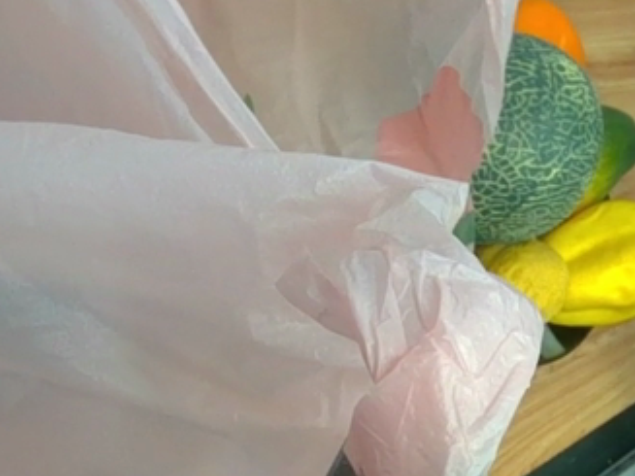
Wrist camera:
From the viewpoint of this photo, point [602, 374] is 59.1 cm away.
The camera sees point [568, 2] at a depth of 68.1 cm.
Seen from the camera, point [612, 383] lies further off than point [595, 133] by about 15.7 cm.
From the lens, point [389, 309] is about 10.9 cm away.
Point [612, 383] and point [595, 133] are 23.7 cm apart.
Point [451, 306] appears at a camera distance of 10.6 cm.
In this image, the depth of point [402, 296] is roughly 11.0 cm.
